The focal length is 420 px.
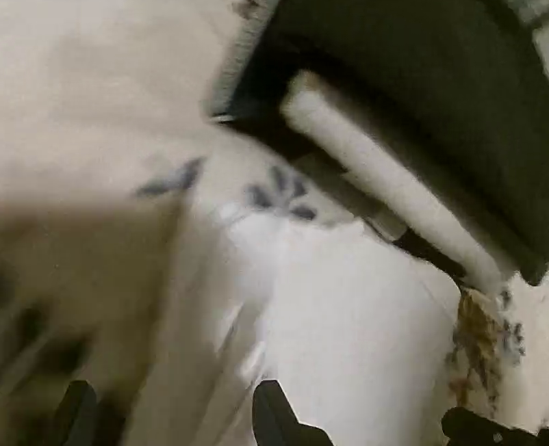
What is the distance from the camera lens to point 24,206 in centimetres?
15.1

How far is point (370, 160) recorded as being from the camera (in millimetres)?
242

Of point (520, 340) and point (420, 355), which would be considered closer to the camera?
point (420, 355)

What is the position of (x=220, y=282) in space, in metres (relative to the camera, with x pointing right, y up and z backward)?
(-0.026, -0.028, -0.196)

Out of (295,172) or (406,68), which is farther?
(295,172)

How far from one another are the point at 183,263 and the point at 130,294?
0.098 ft

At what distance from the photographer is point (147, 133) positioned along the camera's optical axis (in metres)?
0.199

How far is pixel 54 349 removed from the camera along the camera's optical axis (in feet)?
0.467

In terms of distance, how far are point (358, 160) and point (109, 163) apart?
0.141m

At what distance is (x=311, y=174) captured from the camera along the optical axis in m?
0.262

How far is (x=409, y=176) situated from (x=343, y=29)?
106 millimetres

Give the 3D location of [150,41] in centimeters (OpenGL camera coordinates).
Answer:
(-6.7, 10.9, -22.2)

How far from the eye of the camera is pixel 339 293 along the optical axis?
0.246 m

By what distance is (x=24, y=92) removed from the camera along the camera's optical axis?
0.165m

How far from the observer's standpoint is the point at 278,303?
0.211 metres

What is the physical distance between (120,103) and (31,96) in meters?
0.045

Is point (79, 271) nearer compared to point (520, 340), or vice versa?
point (79, 271)

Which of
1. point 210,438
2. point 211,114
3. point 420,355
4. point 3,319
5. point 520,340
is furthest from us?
point 520,340

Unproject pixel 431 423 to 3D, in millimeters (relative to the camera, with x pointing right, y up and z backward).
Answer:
(127, -143, -277)

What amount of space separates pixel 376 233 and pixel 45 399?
23.2 centimetres

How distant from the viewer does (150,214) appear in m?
0.186

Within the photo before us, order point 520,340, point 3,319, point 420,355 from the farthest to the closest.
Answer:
1. point 520,340
2. point 420,355
3. point 3,319

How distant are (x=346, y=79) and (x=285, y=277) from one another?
0.347ft
